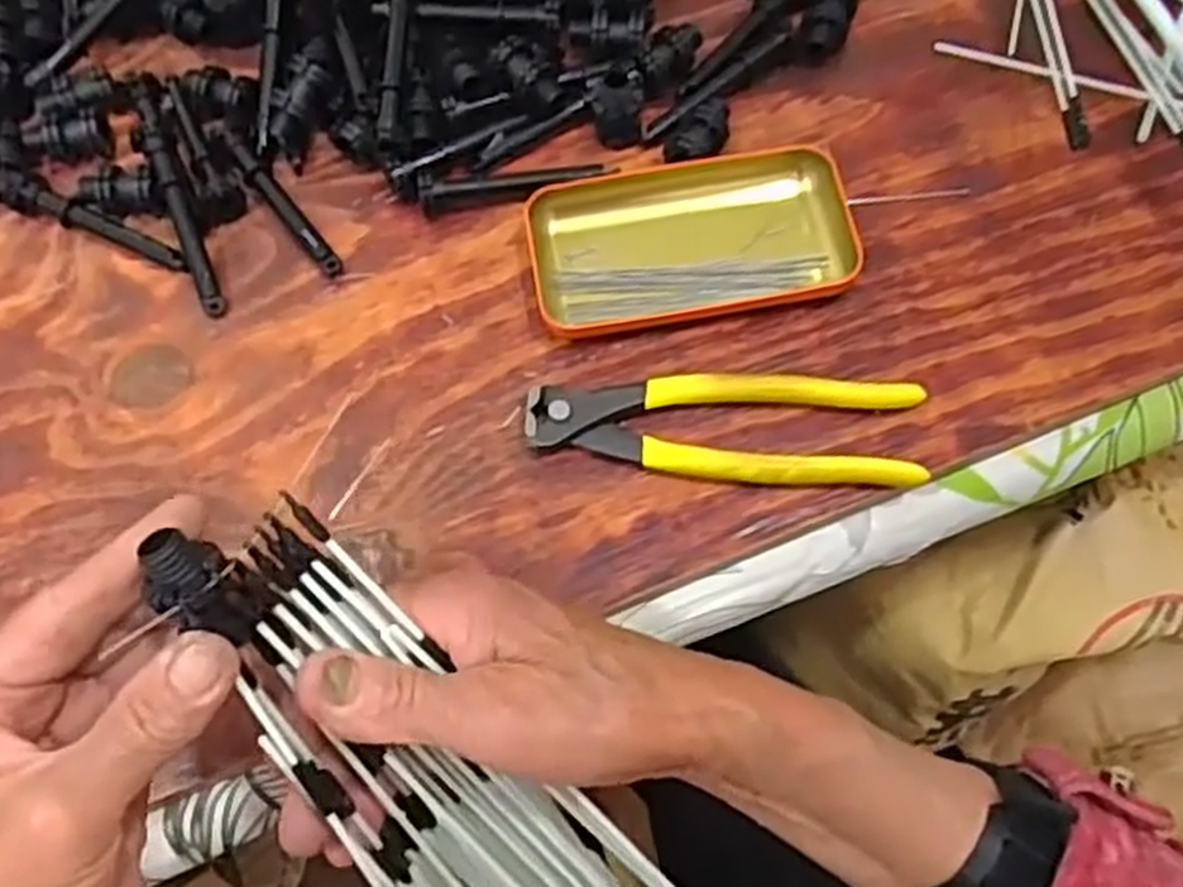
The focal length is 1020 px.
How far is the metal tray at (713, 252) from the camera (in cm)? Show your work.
Opposite edges: (532, 267), (850, 212)
Physical size parallel to the image plane: about 14.7 cm
Size in pixels = sqrt((850 - 532)^2 + (267 - 212)^2) = 323 px
Distance = focal length * physical size / size in pixels = 1020 * 14.7 / 323 = 46.4 cm
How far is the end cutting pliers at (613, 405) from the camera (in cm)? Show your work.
Opposite edges: (527, 392), (926, 400)
Physical size parallel to the image plane: about 16.7 cm
Size in pixels = sqrt((926 - 527)^2 + (400 - 392)^2) = 399 px
Distance = focal length * physical size / size in pixels = 1020 * 16.7 / 399 = 42.7 cm
